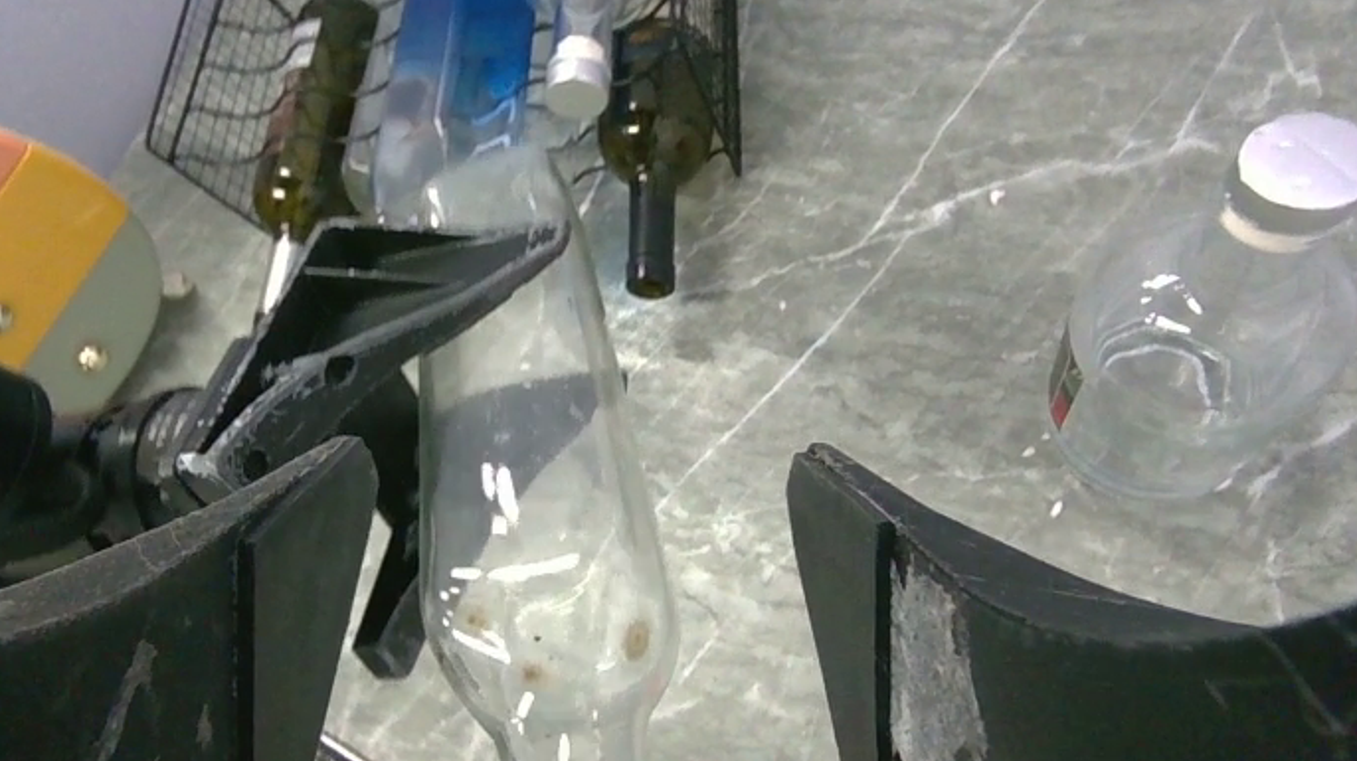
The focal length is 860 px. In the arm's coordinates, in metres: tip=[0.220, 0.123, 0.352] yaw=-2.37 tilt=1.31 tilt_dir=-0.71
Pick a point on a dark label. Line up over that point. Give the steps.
Dark label: at (1069, 376)
Going straight down, the gripper lands at: (819, 640)
Gap right in the picture ≈ 0.127 m
Gap up in the picture ≈ 0.097 m
Picture right, in the arm's axes = (cos(yaw), sin(yaw)) = (cos(-2.37), sin(-2.37)) = (-0.717, -0.697)
Picture up, in the arm's axes = (-sin(yaw), cos(yaw)) = (0.697, -0.717)
Move = gap right × picture right + gap up × picture up = 0.127 × (-0.717, -0.697) + 0.097 × (0.697, -0.717) = (-0.023, -0.158) m
Goal = tip + move = (0.220, 0.123) + (-0.023, -0.158) = (0.197, -0.035) m
Distance to move = √((-0.023)² + (-0.158)²) = 0.160 m
Lined up already (within 0.02 m)? 0.160 ≥ 0.02, so no
